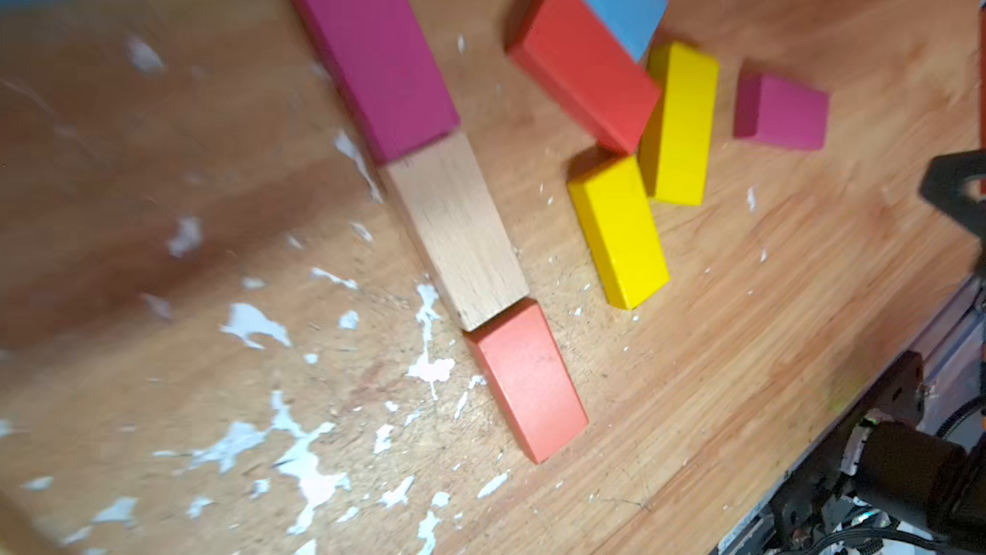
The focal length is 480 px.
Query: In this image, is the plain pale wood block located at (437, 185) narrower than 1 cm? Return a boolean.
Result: False
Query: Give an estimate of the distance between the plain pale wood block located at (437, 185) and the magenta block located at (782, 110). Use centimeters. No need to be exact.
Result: 19
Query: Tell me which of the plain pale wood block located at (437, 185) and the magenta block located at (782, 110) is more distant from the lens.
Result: magenta block
